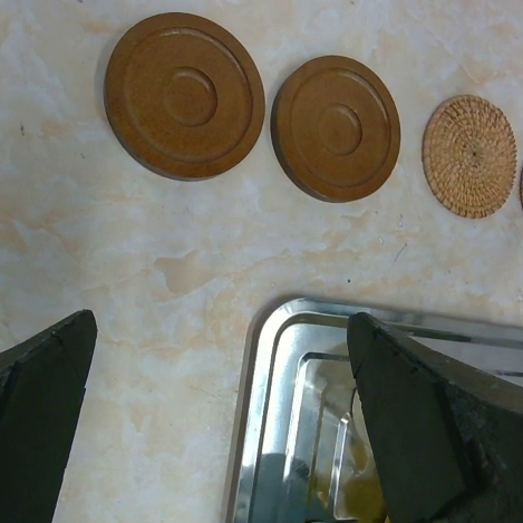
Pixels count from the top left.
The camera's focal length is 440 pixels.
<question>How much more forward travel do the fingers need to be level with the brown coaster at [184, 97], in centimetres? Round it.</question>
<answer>about 19 cm</answer>
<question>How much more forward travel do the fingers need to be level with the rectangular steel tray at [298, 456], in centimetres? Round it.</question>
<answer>about 2 cm</answer>
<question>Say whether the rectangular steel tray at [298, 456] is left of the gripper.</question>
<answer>no</answer>
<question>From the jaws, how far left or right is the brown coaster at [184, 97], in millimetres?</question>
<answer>26 mm to the left</answer>
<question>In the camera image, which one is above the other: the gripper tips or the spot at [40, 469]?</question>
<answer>the gripper tips</answer>
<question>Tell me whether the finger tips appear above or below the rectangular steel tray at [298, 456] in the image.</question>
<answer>above</answer>
